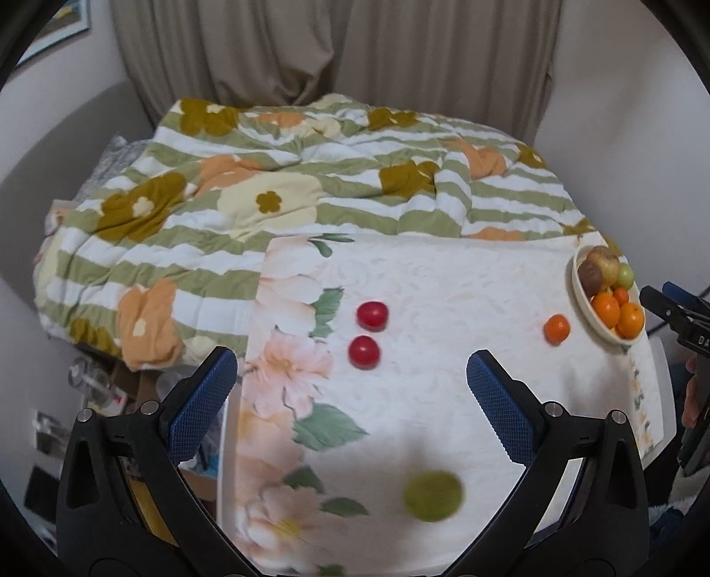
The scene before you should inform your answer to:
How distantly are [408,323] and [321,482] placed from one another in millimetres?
197

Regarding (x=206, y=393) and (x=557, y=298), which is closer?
(x=206, y=393)

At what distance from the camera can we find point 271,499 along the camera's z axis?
0.600 feet

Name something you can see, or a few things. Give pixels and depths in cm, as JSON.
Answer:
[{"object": "white cloth", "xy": [443, 288], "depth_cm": 33.3}, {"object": "lime-coloured fruit", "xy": [433, 496], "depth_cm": 16.1}]

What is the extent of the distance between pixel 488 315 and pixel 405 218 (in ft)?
1.155

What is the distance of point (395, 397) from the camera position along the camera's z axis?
0.253 metres

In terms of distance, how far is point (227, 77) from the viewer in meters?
0.912

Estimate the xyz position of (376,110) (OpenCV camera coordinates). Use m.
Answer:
(0.099, -0.701, 1.042)

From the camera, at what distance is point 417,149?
862 millimetres

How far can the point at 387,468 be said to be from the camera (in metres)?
0.209

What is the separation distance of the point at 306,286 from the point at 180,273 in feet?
1.359

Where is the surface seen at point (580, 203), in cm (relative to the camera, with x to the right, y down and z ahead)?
(99.8, -30.0, 87.1)

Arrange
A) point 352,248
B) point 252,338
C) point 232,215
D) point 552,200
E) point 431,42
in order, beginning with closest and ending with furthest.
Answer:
1. point 252,338
2. point 352,248
3. point 232,215
4. point 552,200
5. point 431,42

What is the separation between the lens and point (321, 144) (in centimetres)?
80.9

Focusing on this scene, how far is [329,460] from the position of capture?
213mm

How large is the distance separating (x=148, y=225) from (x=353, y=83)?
42.74 inches

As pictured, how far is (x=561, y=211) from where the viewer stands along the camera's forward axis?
0.734 meters

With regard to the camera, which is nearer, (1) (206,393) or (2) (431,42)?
(1) (206,393)
